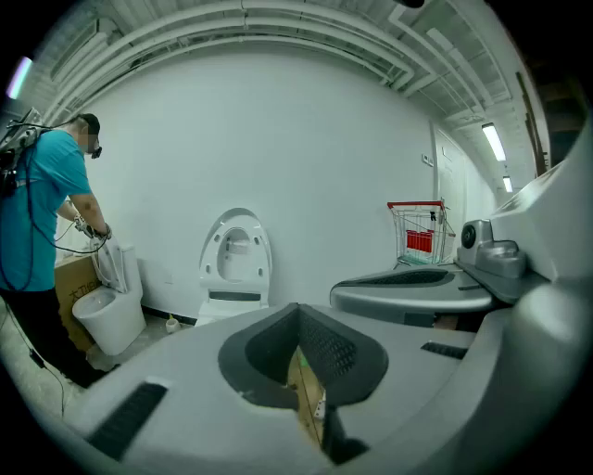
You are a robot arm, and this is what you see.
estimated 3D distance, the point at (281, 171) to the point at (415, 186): 127.6cm.
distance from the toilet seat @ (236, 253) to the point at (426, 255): 140.3cm.
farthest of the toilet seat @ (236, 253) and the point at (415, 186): The point at (415, 186).
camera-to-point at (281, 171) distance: 89.3cm.
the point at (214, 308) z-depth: 66.9cm.
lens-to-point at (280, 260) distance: 95.9cm.
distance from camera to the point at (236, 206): 87.2cm.
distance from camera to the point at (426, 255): 88.1cm.
